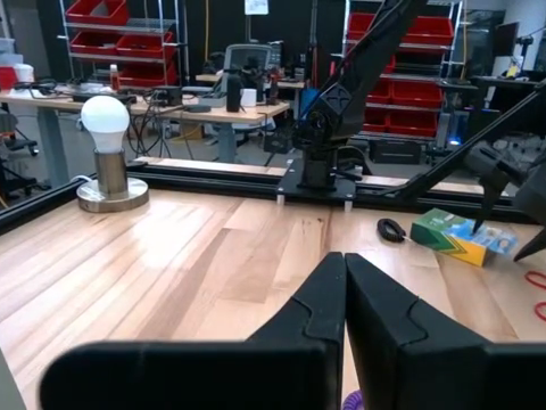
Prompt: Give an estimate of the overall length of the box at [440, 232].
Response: 12.6 centimeters

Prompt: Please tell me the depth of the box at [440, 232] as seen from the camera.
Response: 46.5 centimeters

